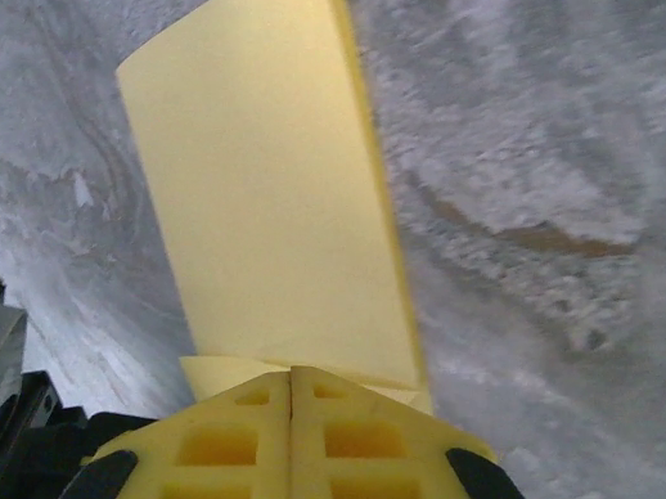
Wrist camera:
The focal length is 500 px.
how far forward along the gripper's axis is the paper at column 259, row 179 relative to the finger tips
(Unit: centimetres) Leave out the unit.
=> 5.8
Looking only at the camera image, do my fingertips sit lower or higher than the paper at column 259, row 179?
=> lower
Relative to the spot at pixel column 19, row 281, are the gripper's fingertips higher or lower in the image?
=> lower
